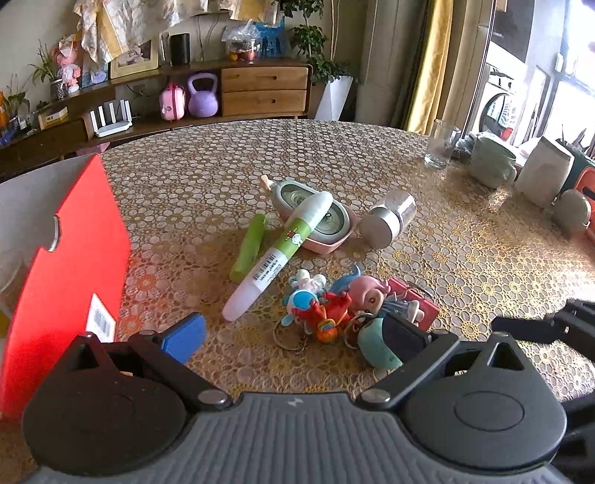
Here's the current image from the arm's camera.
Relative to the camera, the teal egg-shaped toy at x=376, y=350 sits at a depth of 17.3 cm.
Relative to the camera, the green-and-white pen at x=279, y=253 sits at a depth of 21.9 cm.
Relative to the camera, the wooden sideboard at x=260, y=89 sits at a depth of 139.0 cm.
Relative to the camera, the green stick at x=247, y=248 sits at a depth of 24.2 cm.
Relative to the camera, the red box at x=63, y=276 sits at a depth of 12.1 cm.
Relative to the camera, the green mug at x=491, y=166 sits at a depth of 38.7 cm.
